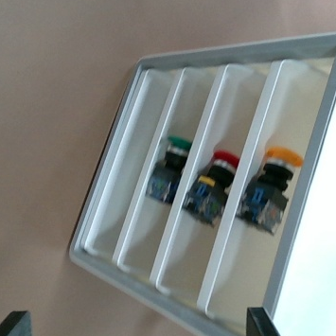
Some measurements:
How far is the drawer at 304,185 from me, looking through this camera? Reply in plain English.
Roughly 29.2 cm.
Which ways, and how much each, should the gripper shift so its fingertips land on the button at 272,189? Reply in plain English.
The move is 11.0 cm to the right, 3.7 cm up and 17.8 cm forward.
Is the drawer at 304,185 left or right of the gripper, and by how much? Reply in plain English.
About 12.2 cm to the right.
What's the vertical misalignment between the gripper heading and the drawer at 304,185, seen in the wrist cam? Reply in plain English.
Approximately 4.6 cm up.
